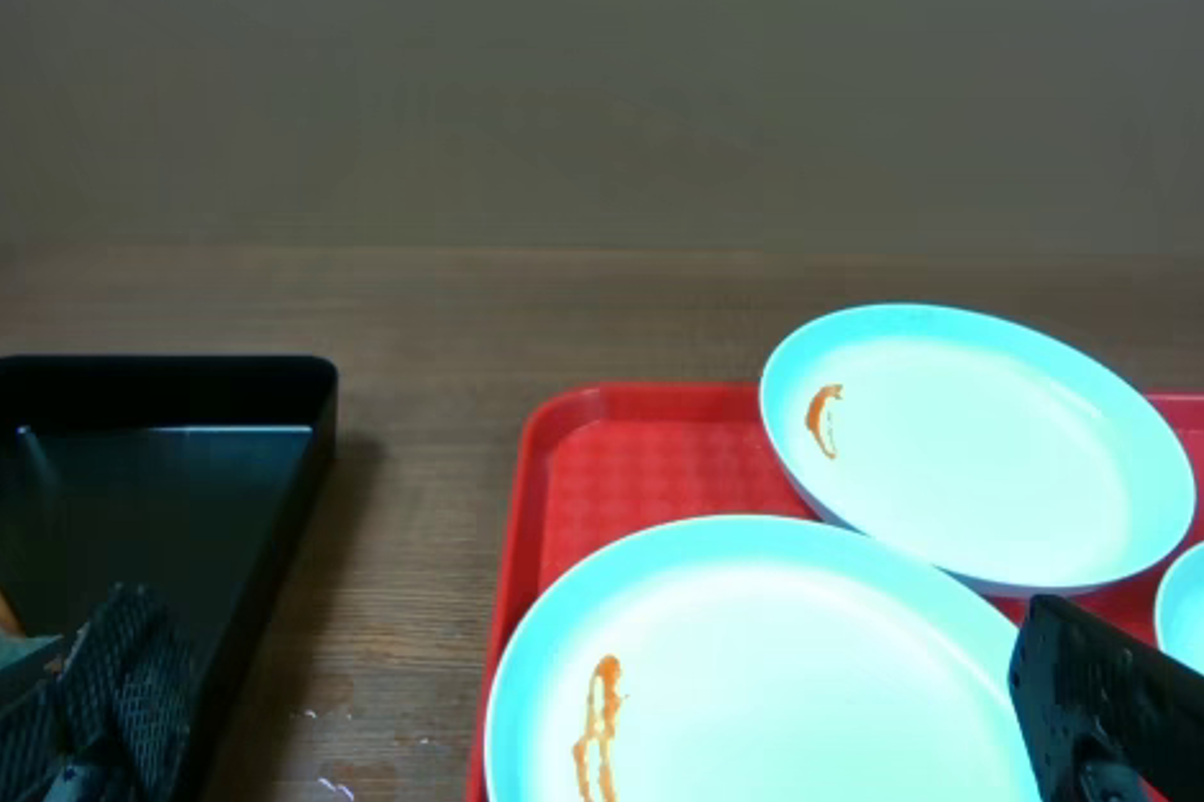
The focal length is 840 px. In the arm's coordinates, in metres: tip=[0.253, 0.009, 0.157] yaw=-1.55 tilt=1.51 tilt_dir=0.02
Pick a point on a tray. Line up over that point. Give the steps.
Tray: pixel (626, 462)
Spot straight below the gripper: below the picture
Error right in the picture ≈ 0.016 m
Error up in the picture ≈ 0.248 m
Picture right, in the arm's axes = (cos(yaw), sin(yaw)) = (cos(-1.55), sin(-1.55)) = (0.021, -1.000)
Picture up, in the arm's axes = (-sin(yaw), cos(yaw)) = (1.000, 0.021)
Move = error right × picture right + error up × picture up = 0.016 × (0.021, -1.000) + 0.248 × (1.000, 0.021) = (0.248, -0.011) m
Target = tip + move = (0.253, 0.009) + (0.248, -0.011) = (0.501, -0.002) m
Length of the move = √(0.248² + (-0.011)²) = 0.248 m
Lined up to begin with (within 0.02 m)? 0.248 ≥ 0.02, so no
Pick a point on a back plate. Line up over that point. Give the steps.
Back plate: pixel (977, 441)
Spot straight below the gripper: below the picture
Error right in the picture ≈ 0.182 m
Error up in the picture ≈ 0.253 m
Picture right, in the arm's axes = (cos(yaw), sin(yaw)) = (cos(-1.55), sin(-1.55)) = (0.021, -1.000)
Picture up, in the arm's axes = (-sin(yaw), cos(yaw)) = (1.000, 0.021)
Move = error right × picture right + error up × picture up = 0.182 × (0.021, -1.000) + 0.253 × (1.000, 0.021) = (0.257, -0.177) m
Target = tip + move = (0.253, 0.009) + (0.257, -0.177) = (0.510, -0.168) m
Length of the move = √(0.257² + (-0.177)²) = 0.312 m
Lined up to begin with (within 0.02 m)? 0.312 ≥ 0.02, so no
